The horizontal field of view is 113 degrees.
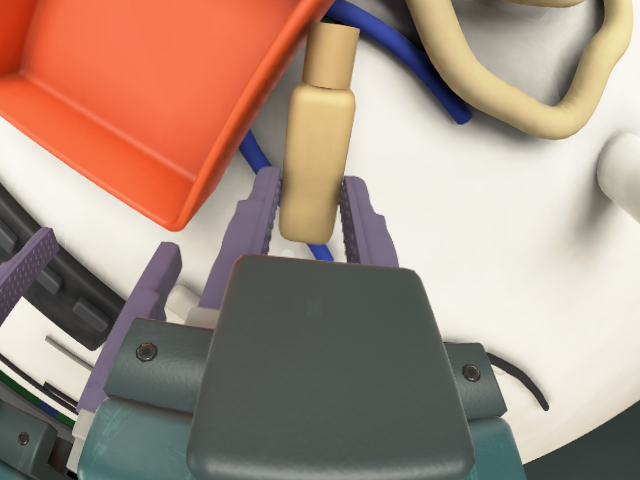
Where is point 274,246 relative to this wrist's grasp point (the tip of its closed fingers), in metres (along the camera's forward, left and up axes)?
(0.109, 0.034, -0.034)

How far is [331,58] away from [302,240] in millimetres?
99

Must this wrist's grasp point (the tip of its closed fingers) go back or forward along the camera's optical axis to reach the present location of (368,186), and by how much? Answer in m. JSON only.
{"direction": "forward", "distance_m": 0.077}

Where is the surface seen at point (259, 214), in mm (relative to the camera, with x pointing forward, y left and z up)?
(120, 23, 10)

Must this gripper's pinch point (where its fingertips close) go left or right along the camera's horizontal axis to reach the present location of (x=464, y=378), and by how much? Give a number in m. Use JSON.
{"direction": "right", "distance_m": 0.035}

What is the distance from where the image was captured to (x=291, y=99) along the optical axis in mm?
141

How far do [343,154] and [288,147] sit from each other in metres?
0.027

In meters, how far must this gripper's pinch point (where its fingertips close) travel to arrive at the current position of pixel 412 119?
0.101

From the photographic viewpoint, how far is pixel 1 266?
117 millimetres

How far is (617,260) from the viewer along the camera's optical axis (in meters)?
0.294

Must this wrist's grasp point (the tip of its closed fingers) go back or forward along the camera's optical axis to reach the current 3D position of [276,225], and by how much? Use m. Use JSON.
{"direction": "forward", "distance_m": 0.097}

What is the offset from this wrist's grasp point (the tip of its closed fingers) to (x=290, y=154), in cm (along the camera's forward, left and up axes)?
(-1.2, 1.0, 1.4)

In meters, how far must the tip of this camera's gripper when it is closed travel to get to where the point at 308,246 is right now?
0.100

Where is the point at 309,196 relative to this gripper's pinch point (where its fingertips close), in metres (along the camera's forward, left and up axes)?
(0.000, 0.001, -0.006)

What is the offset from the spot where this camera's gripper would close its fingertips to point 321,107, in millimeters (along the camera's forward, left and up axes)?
(-27, -5, 32)

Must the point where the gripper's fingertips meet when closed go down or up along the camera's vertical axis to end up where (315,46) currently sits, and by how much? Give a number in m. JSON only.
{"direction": "up", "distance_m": 0.058}

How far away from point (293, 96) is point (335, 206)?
0.062 metres

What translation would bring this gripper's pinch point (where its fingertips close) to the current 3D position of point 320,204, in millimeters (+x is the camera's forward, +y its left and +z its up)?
(2, -5, -10)

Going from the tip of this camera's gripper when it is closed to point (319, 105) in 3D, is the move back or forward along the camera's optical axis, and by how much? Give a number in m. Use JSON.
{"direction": "back", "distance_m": 0.028}

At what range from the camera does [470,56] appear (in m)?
0.151
